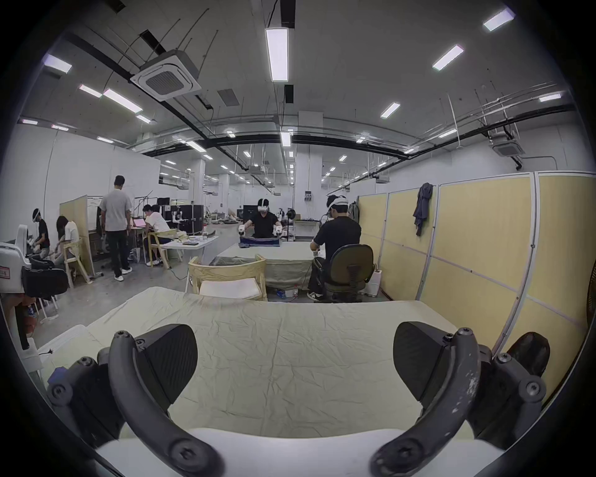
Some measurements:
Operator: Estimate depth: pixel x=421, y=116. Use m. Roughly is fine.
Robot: 4.73 meters.
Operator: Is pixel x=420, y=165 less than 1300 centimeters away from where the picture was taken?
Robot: Yep.
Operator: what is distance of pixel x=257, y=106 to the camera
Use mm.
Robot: 5432 millimeters.
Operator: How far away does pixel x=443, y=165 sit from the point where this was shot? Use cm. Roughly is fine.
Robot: 556 centimeters.
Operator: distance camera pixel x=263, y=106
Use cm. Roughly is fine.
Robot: 541 centimeters.
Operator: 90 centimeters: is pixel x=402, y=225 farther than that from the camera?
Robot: Yep.
